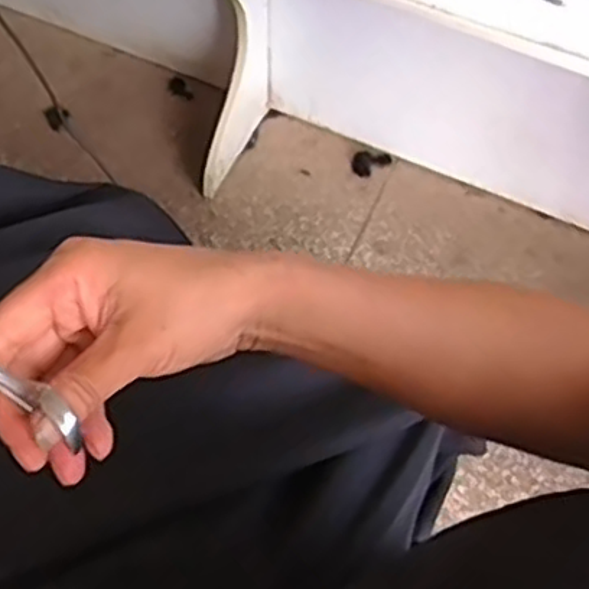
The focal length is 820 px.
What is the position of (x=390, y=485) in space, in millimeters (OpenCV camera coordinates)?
(73, 143, 651)

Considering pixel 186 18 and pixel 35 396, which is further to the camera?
pixel 186 18

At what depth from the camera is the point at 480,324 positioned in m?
0.374

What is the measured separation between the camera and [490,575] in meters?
0.324

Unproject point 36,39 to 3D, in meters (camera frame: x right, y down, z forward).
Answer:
(-0.567, -0.561, 1.736)

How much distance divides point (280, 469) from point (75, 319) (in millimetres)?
306

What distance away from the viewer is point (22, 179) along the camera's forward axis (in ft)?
3.146

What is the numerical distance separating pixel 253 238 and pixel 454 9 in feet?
2.664

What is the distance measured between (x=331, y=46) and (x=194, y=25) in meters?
0.320

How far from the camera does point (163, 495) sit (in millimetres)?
559

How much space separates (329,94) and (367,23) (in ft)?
0.820

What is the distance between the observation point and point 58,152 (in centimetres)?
161.3

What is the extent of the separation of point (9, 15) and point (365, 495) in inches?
60.61

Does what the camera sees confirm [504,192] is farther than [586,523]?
Yes

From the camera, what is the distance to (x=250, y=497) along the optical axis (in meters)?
0.600

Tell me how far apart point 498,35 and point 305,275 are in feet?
2.075

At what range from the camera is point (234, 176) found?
1.662 m

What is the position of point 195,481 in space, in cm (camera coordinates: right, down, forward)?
(-6.7, 12.4, 57.3)

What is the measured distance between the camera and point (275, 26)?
4.933 ft

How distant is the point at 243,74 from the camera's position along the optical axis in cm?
153.0

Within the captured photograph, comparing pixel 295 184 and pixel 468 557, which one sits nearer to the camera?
pixel 468 557
